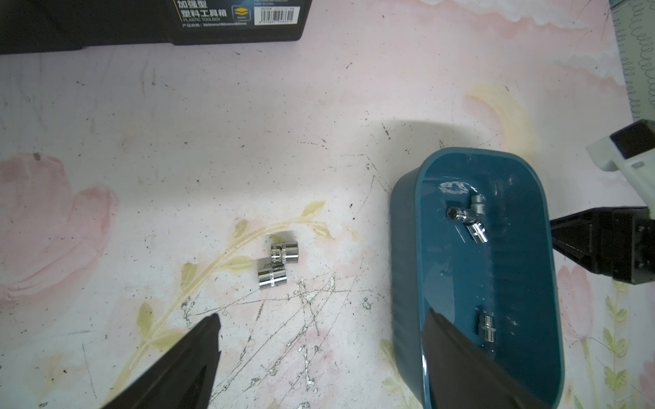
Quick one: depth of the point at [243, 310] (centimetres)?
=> 21.5 cm
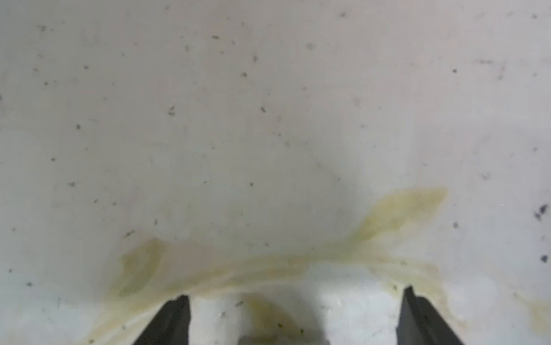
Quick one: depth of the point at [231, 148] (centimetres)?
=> 11.1 cm
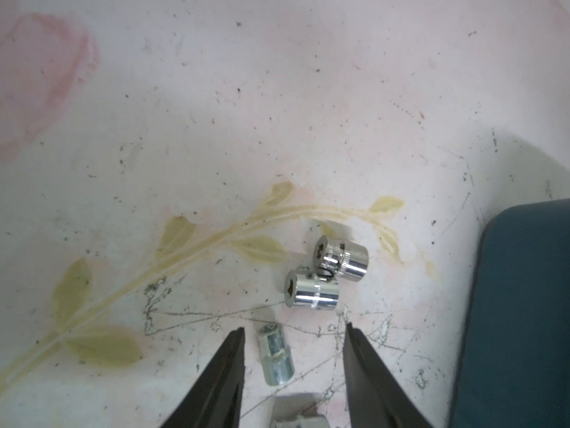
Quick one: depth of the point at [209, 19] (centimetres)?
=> 13.0 cm
